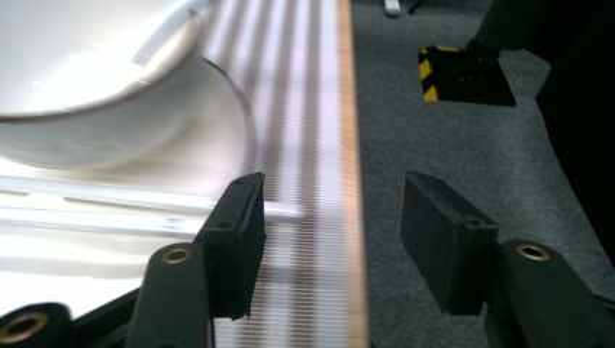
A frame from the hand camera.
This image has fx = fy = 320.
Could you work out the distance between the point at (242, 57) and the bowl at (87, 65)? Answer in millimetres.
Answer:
108 mm
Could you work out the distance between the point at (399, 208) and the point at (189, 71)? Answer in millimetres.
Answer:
851 mm
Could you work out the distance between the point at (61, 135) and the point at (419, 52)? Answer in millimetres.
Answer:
1435 mm
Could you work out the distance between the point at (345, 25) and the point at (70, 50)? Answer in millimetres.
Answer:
211 mm
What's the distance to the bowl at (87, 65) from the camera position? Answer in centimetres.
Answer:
17 cm
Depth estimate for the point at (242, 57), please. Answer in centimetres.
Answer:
25 cm
